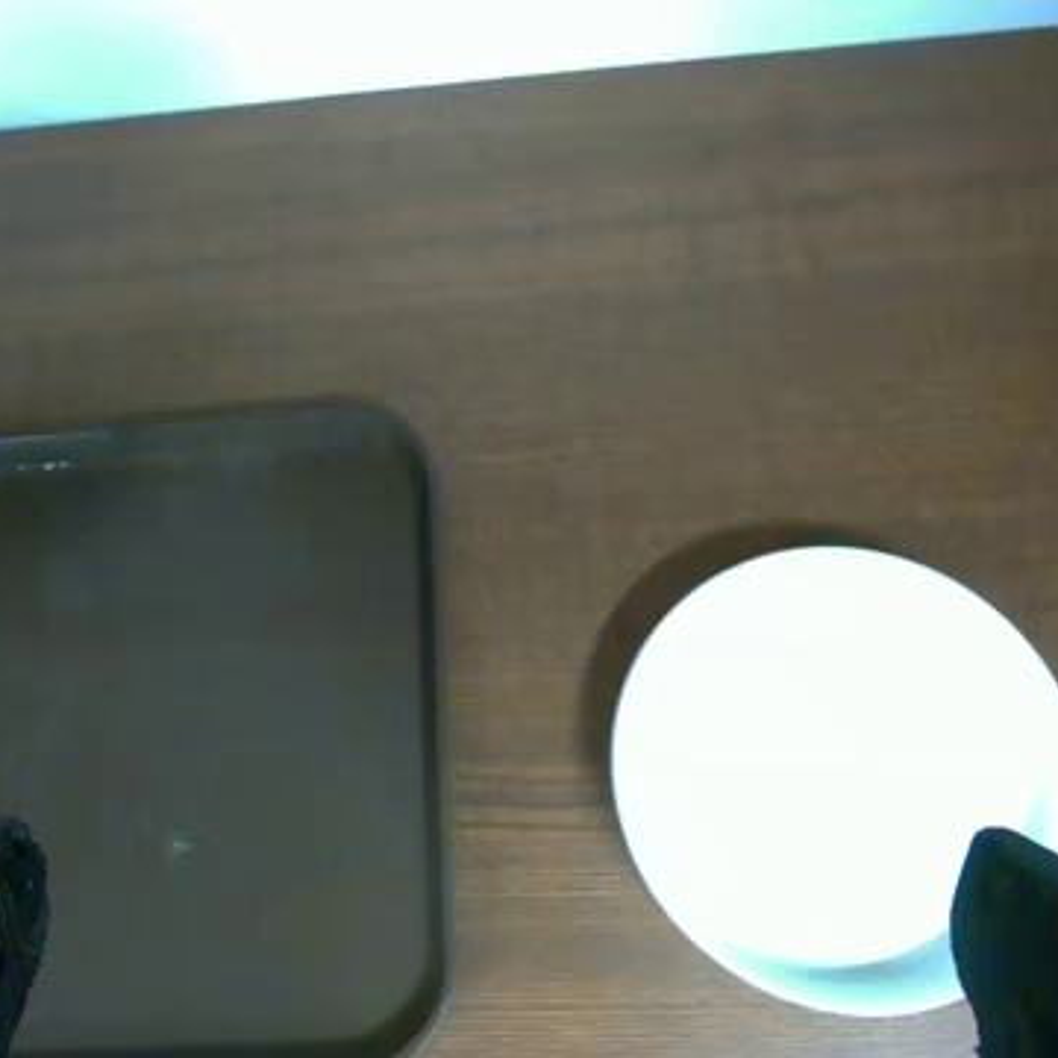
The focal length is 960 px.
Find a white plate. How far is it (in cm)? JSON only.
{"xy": [844, 730], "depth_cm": 41.9}
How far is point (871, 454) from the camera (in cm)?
46.5
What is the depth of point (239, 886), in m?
0.42
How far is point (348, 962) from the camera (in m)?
0.41
